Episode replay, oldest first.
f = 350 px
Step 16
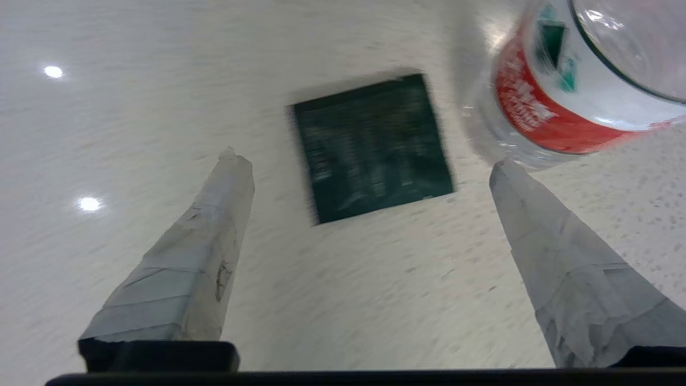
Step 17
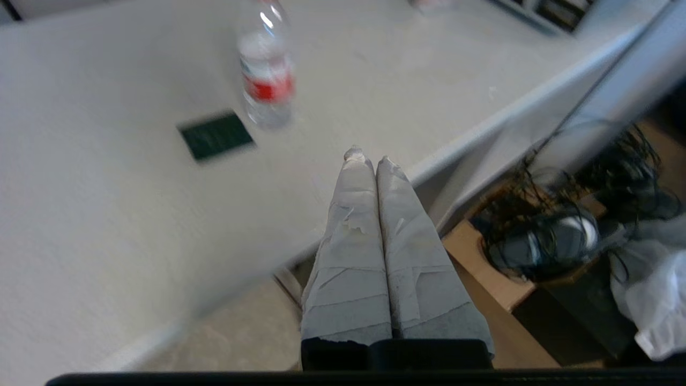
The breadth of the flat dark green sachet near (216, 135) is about 84 millimeters.
